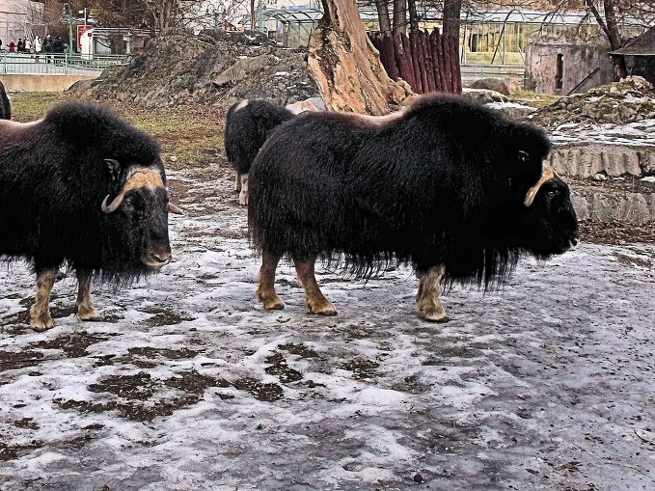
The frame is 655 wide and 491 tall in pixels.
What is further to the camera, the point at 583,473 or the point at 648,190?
the point at 648,190

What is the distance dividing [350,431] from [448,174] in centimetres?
238

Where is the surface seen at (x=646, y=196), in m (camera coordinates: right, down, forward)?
(3.37, -0.52, 10.60)

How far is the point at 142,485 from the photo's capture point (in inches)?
166

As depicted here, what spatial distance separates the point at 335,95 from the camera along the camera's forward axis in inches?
576

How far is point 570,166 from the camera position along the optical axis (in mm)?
11280

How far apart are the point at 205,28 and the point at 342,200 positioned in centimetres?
2705

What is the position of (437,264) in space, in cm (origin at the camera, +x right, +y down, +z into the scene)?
(76, 13, 687)

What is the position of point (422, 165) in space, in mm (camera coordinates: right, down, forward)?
(638, -544, 6686)

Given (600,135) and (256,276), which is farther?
(600,135)

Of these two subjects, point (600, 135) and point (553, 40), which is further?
point (553, 40)

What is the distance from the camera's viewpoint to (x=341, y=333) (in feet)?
21.6

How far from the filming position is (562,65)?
2876 cm

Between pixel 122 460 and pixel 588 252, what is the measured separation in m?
5.94

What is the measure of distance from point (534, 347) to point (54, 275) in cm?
320

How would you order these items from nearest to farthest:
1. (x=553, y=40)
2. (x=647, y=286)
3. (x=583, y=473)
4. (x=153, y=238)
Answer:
1. (x=583, y=473)
2. (x=153, y=238)
3. (x=647, y=286)
4. (x=553, y=40)

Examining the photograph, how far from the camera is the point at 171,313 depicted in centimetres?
693

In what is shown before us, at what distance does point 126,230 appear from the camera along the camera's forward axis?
20.5 feet

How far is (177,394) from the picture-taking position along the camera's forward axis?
5365 mm

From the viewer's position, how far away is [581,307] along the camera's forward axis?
738 cm

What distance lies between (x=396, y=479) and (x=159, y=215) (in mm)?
2618

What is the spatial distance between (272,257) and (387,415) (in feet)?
6.87

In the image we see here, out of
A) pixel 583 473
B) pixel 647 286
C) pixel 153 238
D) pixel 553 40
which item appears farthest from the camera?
pixel 553 40
